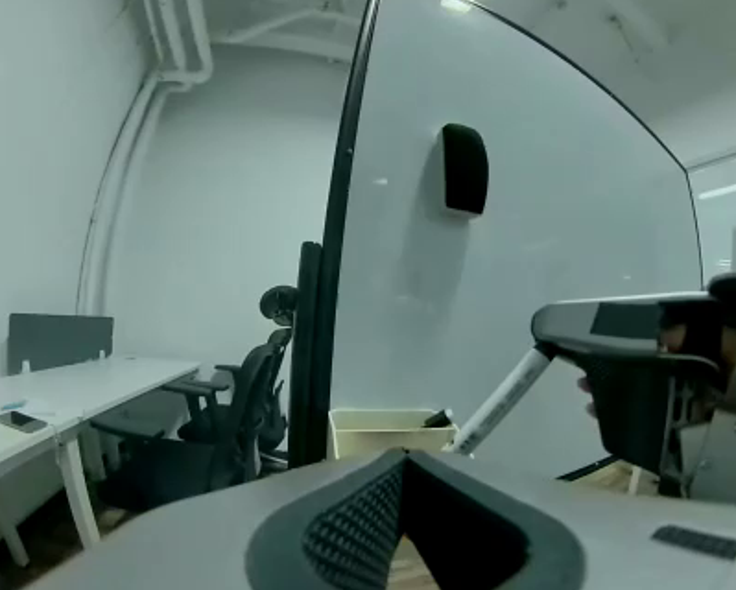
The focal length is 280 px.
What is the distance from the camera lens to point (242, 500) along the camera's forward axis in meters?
0.065

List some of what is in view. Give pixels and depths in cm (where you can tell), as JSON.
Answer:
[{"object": "marker", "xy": [498, 401]}, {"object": "small white tray", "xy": [386, 434], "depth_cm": 23.2}]

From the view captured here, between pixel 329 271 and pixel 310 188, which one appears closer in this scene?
pixel 329 271

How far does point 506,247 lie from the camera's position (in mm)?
336

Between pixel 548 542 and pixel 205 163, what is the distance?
2.445 meters

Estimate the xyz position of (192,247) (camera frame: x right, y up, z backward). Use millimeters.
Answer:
(-1231, 338, -1820)

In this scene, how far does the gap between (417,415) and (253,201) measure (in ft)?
6.836

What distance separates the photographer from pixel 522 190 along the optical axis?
0.354 m

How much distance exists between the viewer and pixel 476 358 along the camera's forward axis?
313 millimetres

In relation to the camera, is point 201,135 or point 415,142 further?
point 201,135

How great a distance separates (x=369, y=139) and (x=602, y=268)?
43.3cm

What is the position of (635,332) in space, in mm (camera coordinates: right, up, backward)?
(132, -17, -102)

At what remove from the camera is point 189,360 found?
1.772 metres

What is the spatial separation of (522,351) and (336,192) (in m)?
0.303

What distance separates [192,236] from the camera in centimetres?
182.3

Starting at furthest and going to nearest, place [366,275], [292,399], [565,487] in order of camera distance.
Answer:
[366,275], [292,399], [565,487]

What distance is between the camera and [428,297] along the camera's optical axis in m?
0.306

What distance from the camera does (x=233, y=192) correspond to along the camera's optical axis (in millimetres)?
1931
